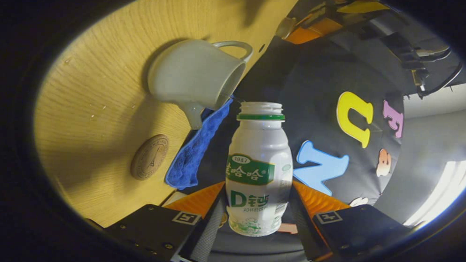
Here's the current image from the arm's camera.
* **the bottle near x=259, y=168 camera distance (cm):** 10
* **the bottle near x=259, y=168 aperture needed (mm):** 55
